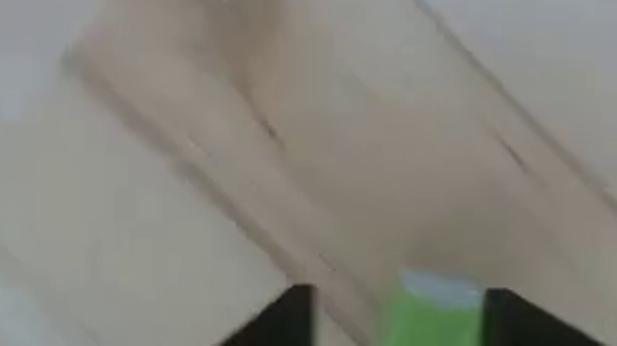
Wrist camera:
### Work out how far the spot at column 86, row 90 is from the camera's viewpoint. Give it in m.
0.181 m

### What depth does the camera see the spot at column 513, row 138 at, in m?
0.165 m

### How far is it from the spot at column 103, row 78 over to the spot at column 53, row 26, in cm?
1.9 cm

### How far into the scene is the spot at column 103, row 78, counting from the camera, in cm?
18.0 cm

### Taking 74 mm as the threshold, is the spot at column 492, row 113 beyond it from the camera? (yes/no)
yes

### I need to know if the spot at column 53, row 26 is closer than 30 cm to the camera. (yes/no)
yes

